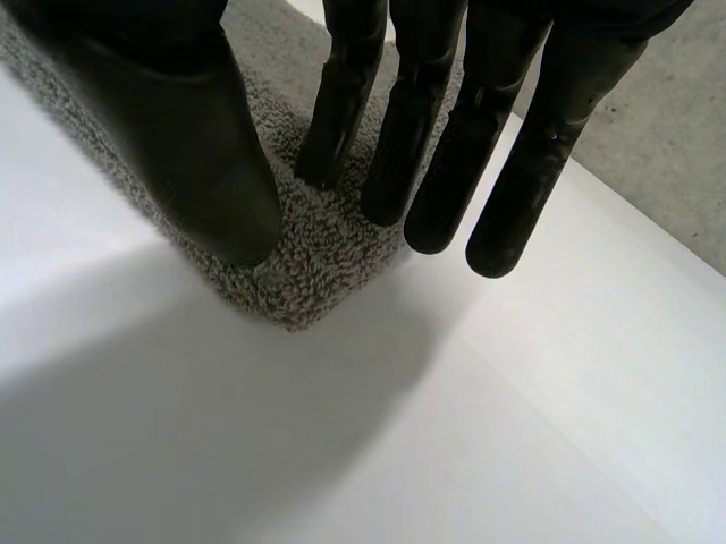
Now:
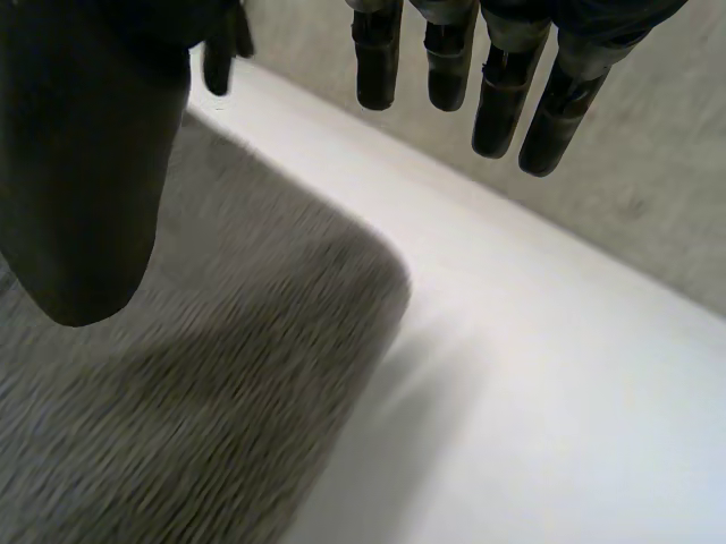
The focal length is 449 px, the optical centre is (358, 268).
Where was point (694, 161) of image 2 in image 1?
[677, 67]
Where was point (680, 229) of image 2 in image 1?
[647, 139]
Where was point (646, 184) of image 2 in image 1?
[624, 88]
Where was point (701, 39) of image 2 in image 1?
out of view
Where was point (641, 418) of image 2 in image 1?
[564, 271]
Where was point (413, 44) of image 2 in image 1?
out of view
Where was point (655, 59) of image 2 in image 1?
out of view
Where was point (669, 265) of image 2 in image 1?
[629, 176]
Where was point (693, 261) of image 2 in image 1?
[652, 173]
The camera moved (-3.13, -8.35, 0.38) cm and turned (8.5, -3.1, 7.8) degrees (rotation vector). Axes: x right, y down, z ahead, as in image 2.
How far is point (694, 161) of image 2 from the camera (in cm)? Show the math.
In image 1: (677, 67)
Lens distortion: small
With the camera's turn undone = (677, 67) rotated by (-8.5, 3.1, -7.8) degrees = (668, 95)
Disparity in y = 95 − 161 = -66 px
Pixels from centre = 95 − 268 = -173 px
Depth = (focal length × move down − pixels from centre × move ahead) / disparity = (449 × (-8.35) − (-173) × 0.38) / (-66) = (-3749.15 − (-65.74)) / (-66) = -3683.41 / (-66) = 55.8 cm
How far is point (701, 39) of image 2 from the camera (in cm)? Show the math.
In image 1: out of view, so can't triangulate
Depth by eye ≈ 51.8 cm
